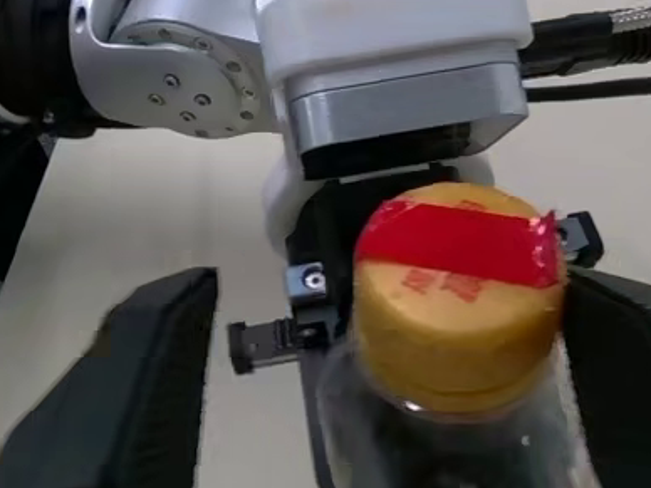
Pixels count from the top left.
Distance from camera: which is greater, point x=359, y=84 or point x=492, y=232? point x=359, y=84
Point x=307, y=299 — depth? 0.149 meters
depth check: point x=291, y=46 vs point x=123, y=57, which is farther point x=123, y=57
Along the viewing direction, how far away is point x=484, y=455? 0.108 meters
